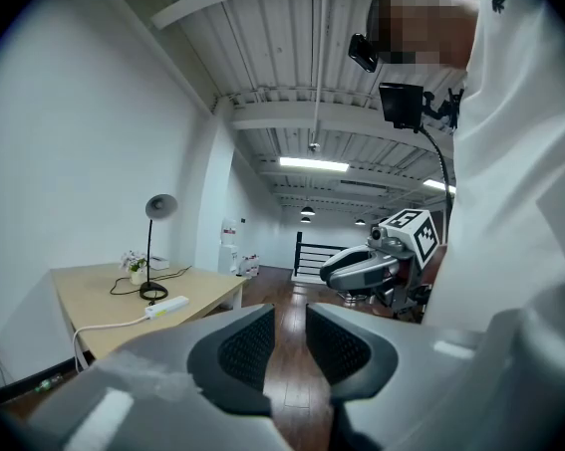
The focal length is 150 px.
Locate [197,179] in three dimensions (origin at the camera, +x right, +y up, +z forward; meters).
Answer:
(-0.966, 0.525, 1.552)

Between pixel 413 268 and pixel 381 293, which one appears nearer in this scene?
pixel 413 268

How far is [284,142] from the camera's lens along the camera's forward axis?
270.0 cm

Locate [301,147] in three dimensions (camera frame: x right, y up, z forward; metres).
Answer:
(0.373, 1.541, 2.775)

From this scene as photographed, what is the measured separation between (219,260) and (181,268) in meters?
1.150

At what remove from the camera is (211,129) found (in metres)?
1.596

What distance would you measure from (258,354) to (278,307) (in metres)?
2.313

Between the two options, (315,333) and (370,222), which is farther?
(370,222)

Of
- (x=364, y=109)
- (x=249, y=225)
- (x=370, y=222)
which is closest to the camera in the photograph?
(x=364, y=109)

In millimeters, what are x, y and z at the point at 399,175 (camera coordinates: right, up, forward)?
(2672, 1150, 2860)

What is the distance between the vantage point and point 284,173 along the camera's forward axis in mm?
3395

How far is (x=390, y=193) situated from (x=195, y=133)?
442.1cm

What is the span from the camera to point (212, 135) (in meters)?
1.585

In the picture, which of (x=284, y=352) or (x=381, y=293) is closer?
(x=381, y=293)

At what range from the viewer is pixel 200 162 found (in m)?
1.567

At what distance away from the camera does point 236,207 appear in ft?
9.458

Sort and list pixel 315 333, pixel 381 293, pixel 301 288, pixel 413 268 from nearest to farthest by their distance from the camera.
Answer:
pixel 315 333 < pixel 413 268 < pixel 381 293 < pixel 301 288

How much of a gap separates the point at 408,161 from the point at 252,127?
116.07 inches

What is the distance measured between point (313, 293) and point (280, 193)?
2.986 meters

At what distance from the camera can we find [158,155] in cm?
112.5

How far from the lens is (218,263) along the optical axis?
2.200 meters

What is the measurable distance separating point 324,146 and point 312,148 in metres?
0.827

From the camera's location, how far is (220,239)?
7.356ft
